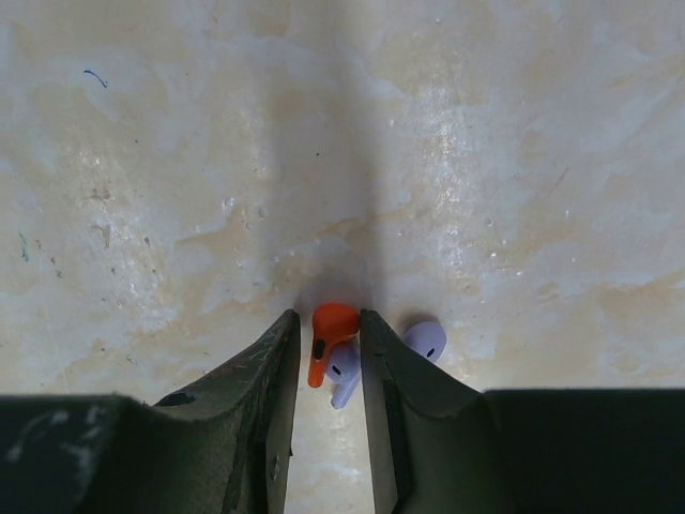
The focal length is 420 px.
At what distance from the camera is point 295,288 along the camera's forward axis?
0.146 m

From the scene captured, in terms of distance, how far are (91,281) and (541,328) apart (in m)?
0.162

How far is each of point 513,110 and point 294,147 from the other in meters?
0.064

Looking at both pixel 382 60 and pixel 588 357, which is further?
pixel 588 357

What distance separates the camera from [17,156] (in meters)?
0.126

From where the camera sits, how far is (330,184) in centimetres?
13.0

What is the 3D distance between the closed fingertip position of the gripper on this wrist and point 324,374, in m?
0.022

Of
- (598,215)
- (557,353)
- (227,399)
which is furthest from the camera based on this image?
(557,353)

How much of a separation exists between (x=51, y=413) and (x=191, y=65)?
0.352 feet

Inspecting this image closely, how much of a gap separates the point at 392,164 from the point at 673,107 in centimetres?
8.2

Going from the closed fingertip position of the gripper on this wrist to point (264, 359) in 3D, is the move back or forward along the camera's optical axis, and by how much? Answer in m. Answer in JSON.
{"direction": "back", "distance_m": 0.052}

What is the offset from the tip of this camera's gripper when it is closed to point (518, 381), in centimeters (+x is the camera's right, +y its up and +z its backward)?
(7.3, -2.8, -1.6)

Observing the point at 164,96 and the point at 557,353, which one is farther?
the point at 557,353

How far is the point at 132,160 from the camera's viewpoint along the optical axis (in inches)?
4.99

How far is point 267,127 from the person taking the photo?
0.122 m

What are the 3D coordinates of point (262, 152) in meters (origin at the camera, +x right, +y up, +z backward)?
(-0.024, 0.032, -0.126)

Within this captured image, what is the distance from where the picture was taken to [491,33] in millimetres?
111

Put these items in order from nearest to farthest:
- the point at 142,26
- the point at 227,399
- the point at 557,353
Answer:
the point at 227,399 < the point at 142,26 < the point at 557,353

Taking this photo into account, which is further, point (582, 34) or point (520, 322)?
point (520, 322)

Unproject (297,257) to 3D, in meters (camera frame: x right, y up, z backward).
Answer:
(-0.015, 0.001, -0.141)

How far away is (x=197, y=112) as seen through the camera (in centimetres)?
12.1

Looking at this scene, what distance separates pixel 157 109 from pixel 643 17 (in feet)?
0.442

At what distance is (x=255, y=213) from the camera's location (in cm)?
13.4

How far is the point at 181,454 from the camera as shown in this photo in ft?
0.140

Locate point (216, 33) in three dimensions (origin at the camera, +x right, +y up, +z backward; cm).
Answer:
(-3.4, 6.1, -11.2)

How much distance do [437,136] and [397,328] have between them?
0.225 ft

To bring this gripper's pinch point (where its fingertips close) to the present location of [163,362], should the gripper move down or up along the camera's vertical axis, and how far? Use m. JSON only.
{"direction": "down", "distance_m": 0.019}
